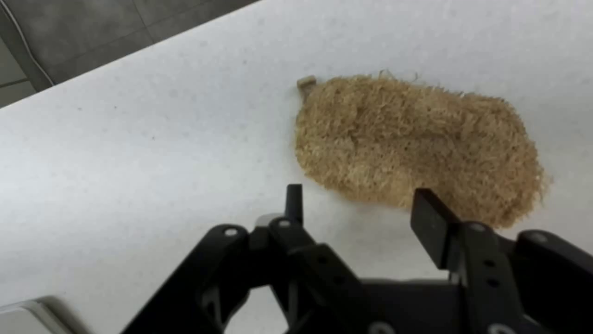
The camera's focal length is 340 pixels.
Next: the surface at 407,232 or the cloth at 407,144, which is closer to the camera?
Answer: the cloth at 407,144
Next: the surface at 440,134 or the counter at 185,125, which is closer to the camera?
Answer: the surface at 440,134
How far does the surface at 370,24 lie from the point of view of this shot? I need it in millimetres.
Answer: roughly 169 millimetres
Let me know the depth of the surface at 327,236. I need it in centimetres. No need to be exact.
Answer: roughly 23 centimetres
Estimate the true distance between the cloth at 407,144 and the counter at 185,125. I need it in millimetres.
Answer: roughly 131 millimetres
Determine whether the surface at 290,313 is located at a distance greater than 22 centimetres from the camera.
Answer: no
